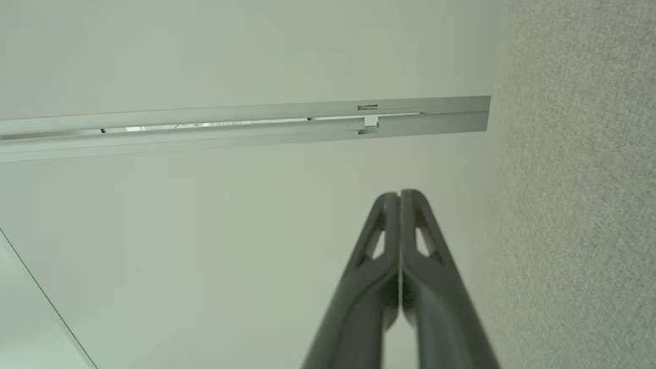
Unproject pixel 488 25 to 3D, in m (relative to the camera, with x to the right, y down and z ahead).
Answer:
(0.258, -0.255, 0.638)

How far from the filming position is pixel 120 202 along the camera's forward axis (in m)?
0.893

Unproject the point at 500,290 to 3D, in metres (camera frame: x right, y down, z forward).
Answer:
(0.162, 0.100, 0.379)

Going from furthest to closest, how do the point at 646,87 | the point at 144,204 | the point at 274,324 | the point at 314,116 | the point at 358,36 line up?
the point at 274,324 > the point at 144,204 > the point at 314,116 > the point at 358,36 > the point at 646,87

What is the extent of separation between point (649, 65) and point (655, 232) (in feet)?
0.230

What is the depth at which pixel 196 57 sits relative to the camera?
0.720m

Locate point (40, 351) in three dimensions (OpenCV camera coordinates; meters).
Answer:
(-0.729, 0.426, 1.164)

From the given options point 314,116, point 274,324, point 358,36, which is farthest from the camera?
point 274,324

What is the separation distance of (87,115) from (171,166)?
162 mm

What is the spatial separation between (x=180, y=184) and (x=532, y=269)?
721 mm

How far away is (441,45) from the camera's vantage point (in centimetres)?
66.7

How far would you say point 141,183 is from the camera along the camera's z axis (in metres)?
0.866

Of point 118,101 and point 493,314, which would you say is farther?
point 118,101

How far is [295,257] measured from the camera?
0.964 metres

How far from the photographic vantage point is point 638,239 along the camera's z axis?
171 mm

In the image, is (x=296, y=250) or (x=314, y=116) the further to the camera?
(x=296, y=250)

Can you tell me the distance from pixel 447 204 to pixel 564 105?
2.090 feet

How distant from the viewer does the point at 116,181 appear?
33.97 inches

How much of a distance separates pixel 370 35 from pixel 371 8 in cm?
4.3

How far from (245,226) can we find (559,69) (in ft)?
2.529

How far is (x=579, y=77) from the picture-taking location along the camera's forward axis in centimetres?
21.1

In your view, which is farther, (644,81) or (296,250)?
(296,250)

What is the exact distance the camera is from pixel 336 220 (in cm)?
89.6
